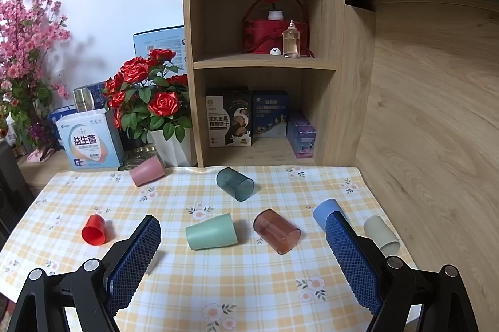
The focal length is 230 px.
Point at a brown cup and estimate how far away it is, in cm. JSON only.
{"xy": [277, 231], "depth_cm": 44.0}
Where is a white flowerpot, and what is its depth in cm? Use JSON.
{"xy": [176, 154], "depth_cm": 72.0}
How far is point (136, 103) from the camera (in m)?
0.570
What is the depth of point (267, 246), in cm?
48.5
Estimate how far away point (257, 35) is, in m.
0.713
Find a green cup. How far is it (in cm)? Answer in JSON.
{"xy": [215, 232], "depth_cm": 45.6}
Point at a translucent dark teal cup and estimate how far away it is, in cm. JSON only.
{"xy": [231, 181], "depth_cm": 61.3}
